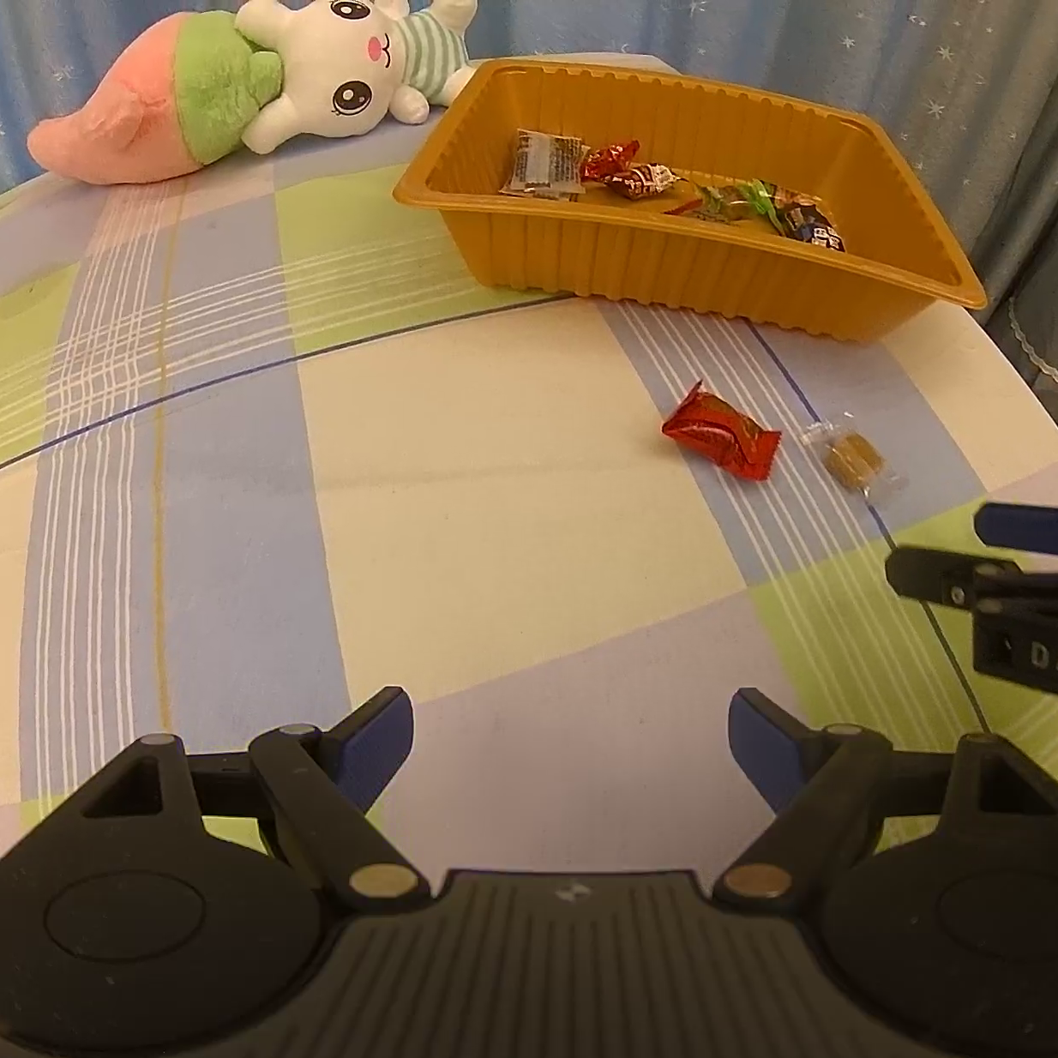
Query: The red snack packet @ 705,423: how wide? Tell me briefly.
Result: Roughly 2.3 centimeters.
Query: Which is nearest the camera out of the fuzzy plush toy @ 357,63 and the red snack packet @ 705,423? Answer in a sentence.
Result: That's the red snack packet.
Query: Can u tell how long the red snack packet @ 705,423 is
Tell me briefly.
Result: 4.5 centimeters, roughly.
Query: How far apart are the red snack packet @ 705,423 and the orange tray @ 610,245 in real space, point to point? Answer in a sentence.
Result: I get 9.2 centimeters.
Query: Range to the orange tray @ 610,245? Tell me briefly.
Result: Approximately 26.1 centimeters.
